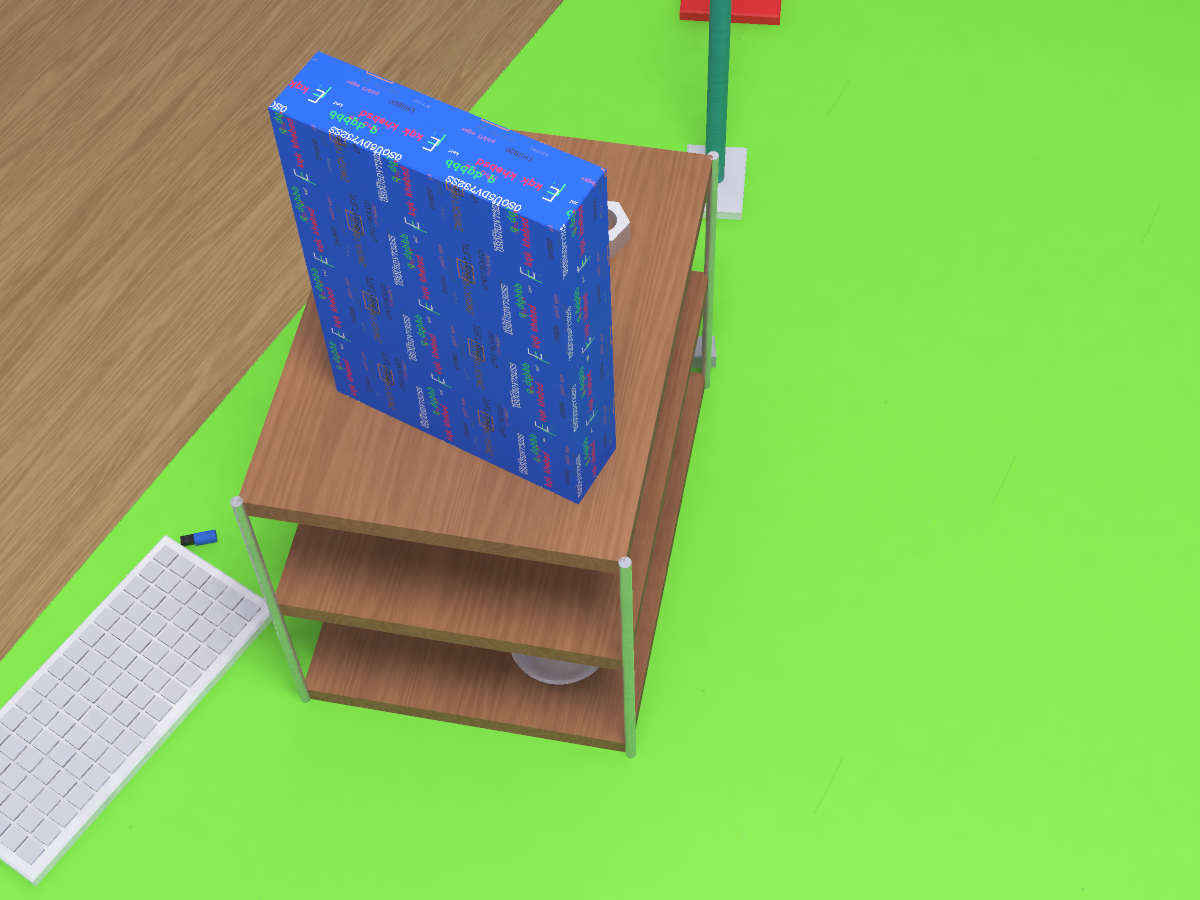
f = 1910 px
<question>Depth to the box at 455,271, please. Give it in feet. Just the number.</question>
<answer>3.9</answer>
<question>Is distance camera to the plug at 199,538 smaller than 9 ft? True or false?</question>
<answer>True.</answer>
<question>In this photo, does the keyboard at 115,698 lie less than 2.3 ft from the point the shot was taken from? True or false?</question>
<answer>False.</answer>
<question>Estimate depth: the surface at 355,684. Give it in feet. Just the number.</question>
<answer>5.3</answer>
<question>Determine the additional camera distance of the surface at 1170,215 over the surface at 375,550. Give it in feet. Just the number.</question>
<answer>1.2</answer>
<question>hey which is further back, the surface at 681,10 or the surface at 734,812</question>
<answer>surface at 681,10</answer>
